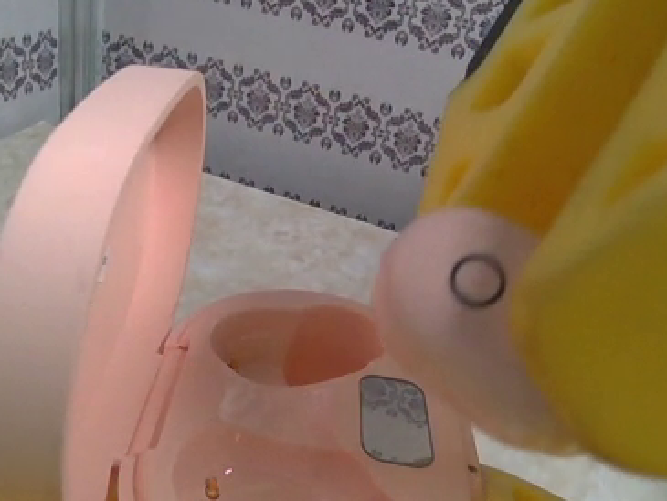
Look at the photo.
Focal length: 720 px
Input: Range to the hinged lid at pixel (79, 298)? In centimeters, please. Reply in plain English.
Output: In camera coordinates, the hinged lid at pixel (79, 298) has a depth of 5.1 cm.
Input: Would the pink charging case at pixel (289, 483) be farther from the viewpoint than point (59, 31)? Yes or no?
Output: No.
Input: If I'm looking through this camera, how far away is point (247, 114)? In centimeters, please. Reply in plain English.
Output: Seen from the camera, point (247, 114) lies at a depth of 83.8 cm.
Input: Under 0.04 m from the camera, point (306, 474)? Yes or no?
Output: No.
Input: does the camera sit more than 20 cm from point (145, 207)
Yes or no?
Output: No.
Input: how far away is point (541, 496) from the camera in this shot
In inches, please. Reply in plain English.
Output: Point (541, 496) sits 3.2 in from the camera.
